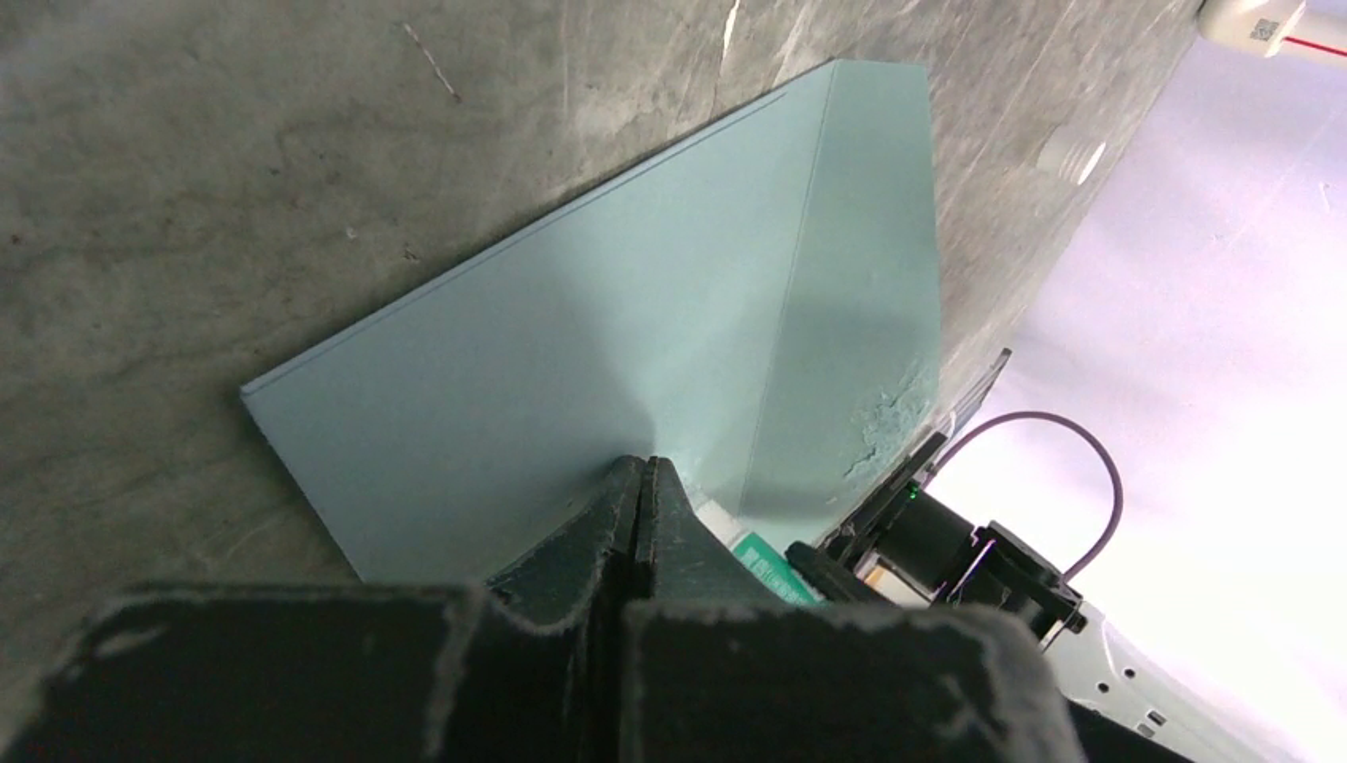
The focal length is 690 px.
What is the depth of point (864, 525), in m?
0.503
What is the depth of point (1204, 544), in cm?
67.1
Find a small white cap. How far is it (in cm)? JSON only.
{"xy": [1068, 158], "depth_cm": 29.6}
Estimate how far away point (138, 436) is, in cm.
6.5
